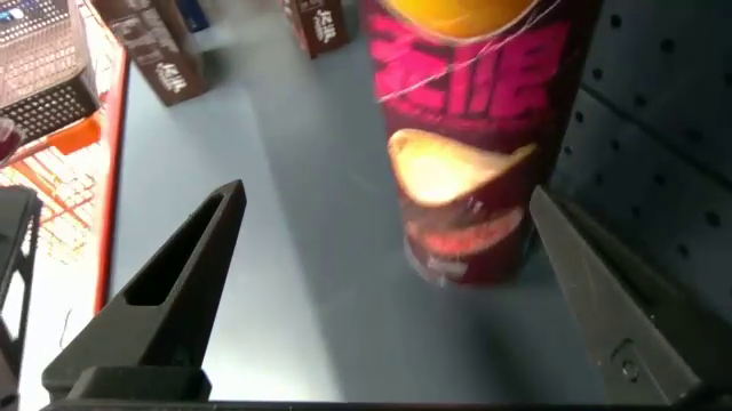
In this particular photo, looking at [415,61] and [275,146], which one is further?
[275,146]

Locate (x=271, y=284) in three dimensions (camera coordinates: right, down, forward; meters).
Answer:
(-0.058, 0.050, 0.232)

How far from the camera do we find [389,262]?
227 millimetres

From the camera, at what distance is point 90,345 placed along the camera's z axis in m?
0.067

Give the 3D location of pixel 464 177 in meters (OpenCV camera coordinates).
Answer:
(0.037, -0.010, 0.138)

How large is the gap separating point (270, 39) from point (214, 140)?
16.8 centimetres

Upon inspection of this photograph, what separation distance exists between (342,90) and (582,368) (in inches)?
11.22

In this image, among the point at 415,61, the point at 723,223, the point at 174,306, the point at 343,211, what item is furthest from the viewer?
the point at 343,211

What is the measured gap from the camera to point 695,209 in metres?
0.154

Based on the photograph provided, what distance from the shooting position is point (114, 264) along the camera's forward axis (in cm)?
26.5

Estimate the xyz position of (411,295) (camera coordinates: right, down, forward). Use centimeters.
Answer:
(2.6, 5.1, 21.1)

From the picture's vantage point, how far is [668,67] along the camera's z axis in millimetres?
139

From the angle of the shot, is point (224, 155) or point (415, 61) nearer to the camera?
point (415, 61)

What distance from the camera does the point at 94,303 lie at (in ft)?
0.790

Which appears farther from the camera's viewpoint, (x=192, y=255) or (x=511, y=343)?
(x=511, y=343)

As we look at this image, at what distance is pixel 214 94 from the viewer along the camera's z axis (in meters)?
0.382

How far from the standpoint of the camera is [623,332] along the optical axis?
0.078 meters

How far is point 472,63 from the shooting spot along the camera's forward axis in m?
0.104

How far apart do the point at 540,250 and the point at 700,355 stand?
154 millimetres

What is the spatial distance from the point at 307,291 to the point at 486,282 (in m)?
0.104

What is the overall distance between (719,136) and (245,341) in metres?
0.235

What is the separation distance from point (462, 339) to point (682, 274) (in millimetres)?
105

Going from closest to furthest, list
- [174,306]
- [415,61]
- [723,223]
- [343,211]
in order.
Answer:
[174,306] → [415,61] → [723,223] → [343,211]
